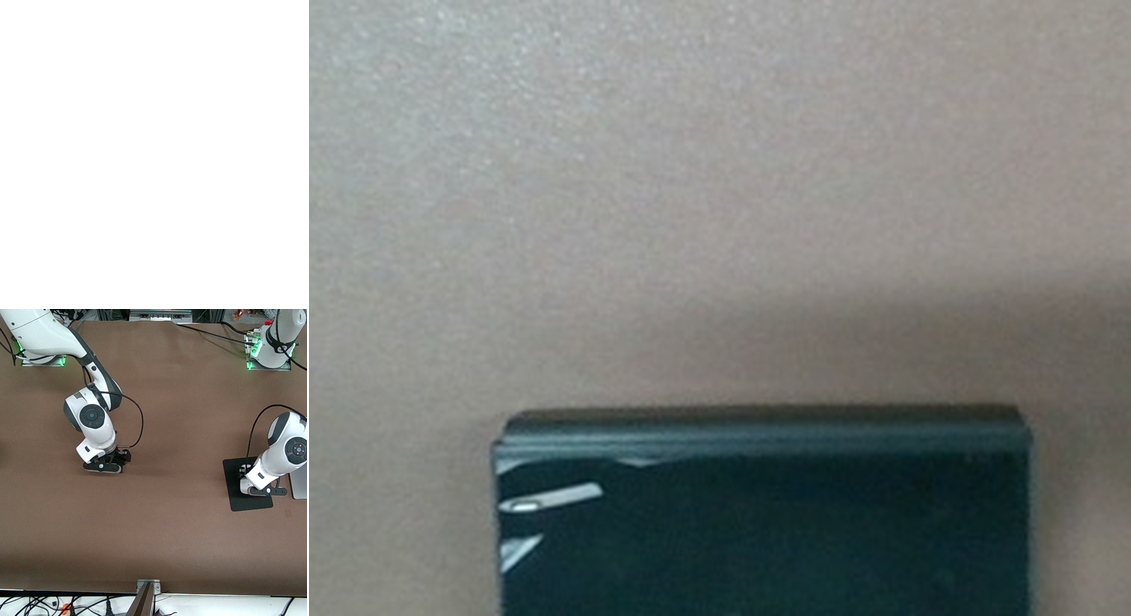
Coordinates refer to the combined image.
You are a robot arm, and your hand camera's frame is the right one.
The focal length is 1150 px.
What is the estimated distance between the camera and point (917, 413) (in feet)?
0.518

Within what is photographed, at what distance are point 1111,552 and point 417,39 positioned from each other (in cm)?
12.5

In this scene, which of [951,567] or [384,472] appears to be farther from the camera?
[384,472]

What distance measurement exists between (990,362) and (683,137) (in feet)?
0.180

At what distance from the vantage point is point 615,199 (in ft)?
0.551

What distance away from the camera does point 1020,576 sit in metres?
0.151

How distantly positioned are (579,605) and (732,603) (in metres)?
0.021

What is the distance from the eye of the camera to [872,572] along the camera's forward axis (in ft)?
0.503

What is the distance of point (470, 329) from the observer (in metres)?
0.173

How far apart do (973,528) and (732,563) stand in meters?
0.032

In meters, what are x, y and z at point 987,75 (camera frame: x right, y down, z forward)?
(0.038, -0.033, 0.159)

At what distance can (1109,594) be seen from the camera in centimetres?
16.5

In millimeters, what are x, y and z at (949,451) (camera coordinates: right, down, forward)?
(31, 19, 150)

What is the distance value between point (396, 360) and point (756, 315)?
0.176 ft

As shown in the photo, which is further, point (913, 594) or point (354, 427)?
point (354, 427)

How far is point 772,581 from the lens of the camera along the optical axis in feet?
0.508

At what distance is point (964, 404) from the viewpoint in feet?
0.538

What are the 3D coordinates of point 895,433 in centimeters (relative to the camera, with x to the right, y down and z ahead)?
(2.4, 1.7, 15.2)

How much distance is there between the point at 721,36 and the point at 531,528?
7.3cm

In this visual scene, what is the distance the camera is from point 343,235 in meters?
0.174
